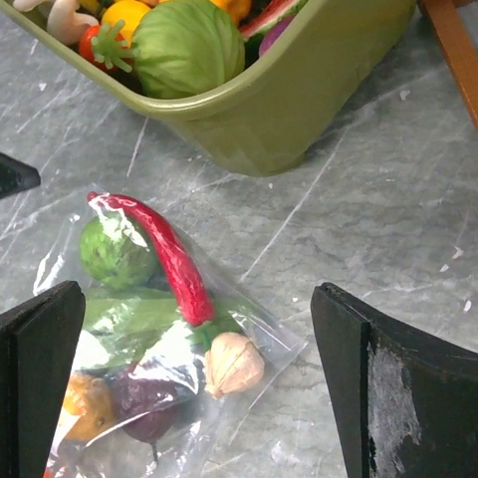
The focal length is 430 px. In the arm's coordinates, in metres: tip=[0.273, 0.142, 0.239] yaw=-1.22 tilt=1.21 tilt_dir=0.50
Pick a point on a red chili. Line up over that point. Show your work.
Red chili: at (177, 263)
Where the gripper would land: (311, 340)
Error right in the picture ≈ -0.090 m
Error up in the picture ≈ 0.059 m
Picture right, in the arm's axes = (cos(yaw), sin(yaw)) = (cos(-1.22), sin(-1.22)) = (0.344, -0.939)
Picture up, in the arm's axes = (-sin(yaw), cos(yaw)) = (0.939, 0.344)
Move = error right × picture right + error up × picture up = -0.090 × (0.344, -0.939) + 0.059 × (0.939, 0.344) = (0.024, 0.105) m
Target = tip + move = (0.273, 0.142) + (0.024, 0.105) = (0.297, 0.247) m
Length of the move = √(0.024² + 0.105²) = 0.108 m
Lined up to begin with (within 0.02 m)? 0.108 ≥ 0.02, so no
